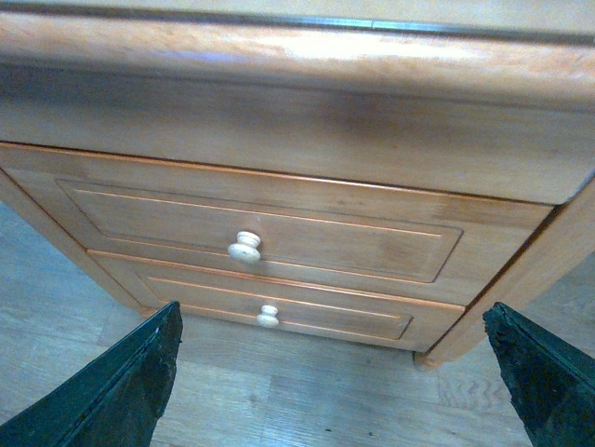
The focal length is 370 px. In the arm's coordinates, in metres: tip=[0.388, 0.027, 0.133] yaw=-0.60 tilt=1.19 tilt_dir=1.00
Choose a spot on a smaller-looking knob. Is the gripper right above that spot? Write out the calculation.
Smaller-looking knob: pixel (268, 318)
Going straight down, the gripper lands: below the image
Offset right in the image ≈ -0.057 m
Offset up in the image ≈ 0.122 m
Image right, in the arm's axes = (cos(yaw), sin(yaw)) = (cos(-0.60), sin(-0.60)) = (0.825, -0.565)
Image up, in the arm's axes = (-sin(yaw), cos(yaw)) = (0.565, 0.825)
Move = offset right · image right + offset up · image up = -0.057 · (0.825, -0.565) + 0.122 · (0.565, 0.825) = (0.022, 0.133) m
Goal = tip + move = (0.388, 0.027) + (0.022, 0.133) = (0.410, 0.160) m
Length of the move = √(0.022² + 0.133²) = 0.135 m
Lined up (within 0.02 m)? 0.135 ≥ 0.02, so no
